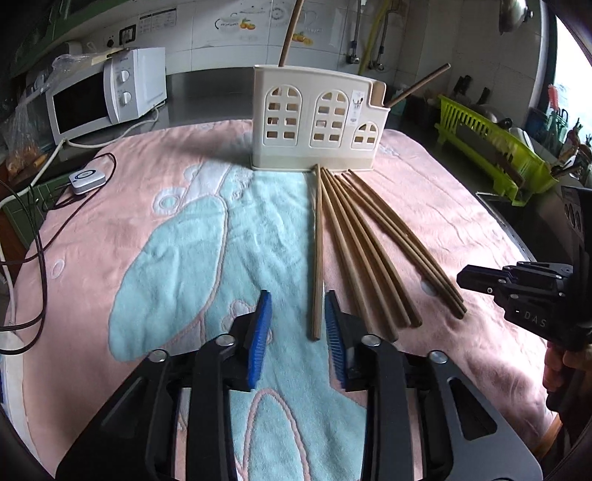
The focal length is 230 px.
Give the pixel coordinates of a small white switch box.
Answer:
(87, 180)

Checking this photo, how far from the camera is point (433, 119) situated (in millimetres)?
775

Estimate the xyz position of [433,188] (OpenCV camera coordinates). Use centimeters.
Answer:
(23.5, -8.8, 34.1)

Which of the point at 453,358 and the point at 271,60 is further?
the point at 271,60

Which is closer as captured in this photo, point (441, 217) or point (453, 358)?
point (453, 358)

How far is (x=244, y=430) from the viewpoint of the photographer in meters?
0.102

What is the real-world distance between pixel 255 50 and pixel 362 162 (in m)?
0.835

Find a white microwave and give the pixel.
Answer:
(107, 96)

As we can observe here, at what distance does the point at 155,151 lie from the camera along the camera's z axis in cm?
33.1

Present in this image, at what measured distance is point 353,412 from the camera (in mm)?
116

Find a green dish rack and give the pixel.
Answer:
(532, 170)

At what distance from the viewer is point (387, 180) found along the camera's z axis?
1.087ft

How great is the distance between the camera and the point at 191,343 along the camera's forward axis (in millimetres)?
138

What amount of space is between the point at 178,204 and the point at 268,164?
0.133 metres

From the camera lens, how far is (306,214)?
9.78 inches

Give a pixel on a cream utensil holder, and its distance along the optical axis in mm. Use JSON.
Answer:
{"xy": [318, 118], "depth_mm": 264}

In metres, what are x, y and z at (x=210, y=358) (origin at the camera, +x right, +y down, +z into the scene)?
(-0.030, 0.040, 0.065)

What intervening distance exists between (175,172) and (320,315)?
274 millimetres

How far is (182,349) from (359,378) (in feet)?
0.418

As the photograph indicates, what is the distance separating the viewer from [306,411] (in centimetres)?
11.6

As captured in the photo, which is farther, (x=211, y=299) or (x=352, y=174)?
(x=352, y=174)
